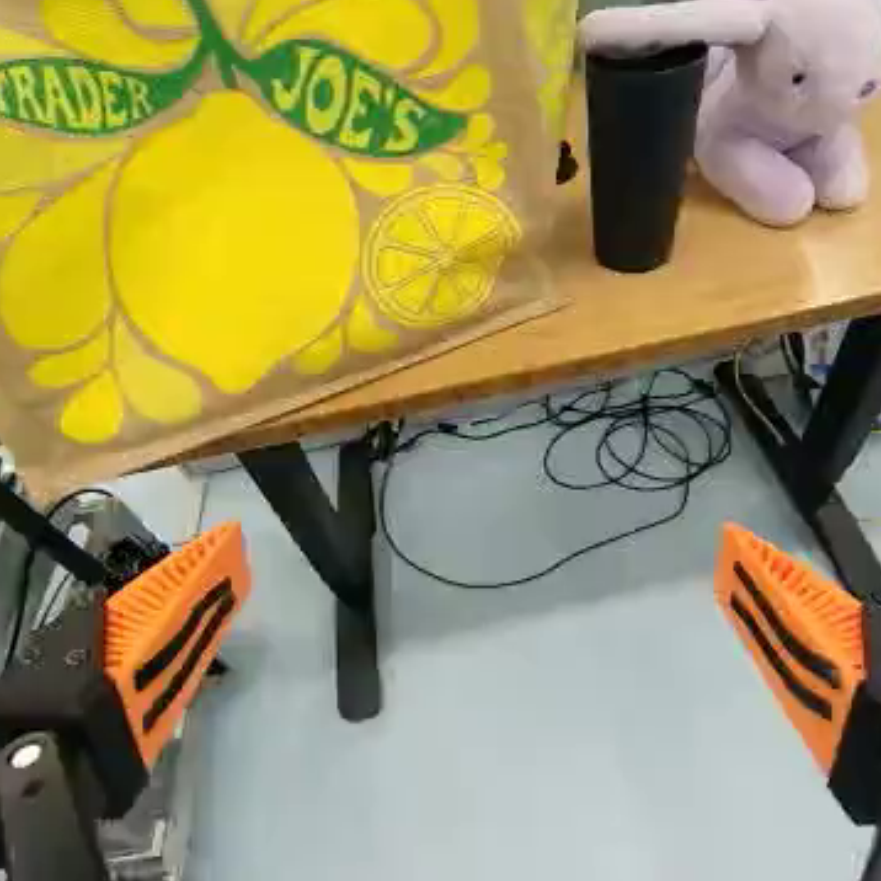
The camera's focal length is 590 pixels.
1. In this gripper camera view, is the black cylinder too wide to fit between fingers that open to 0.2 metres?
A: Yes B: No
B: No
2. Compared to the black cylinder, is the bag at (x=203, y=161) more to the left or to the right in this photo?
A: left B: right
A: left
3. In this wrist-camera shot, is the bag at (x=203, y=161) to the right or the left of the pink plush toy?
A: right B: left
B: left
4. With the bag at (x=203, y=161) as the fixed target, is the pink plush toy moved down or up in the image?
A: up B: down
B: down
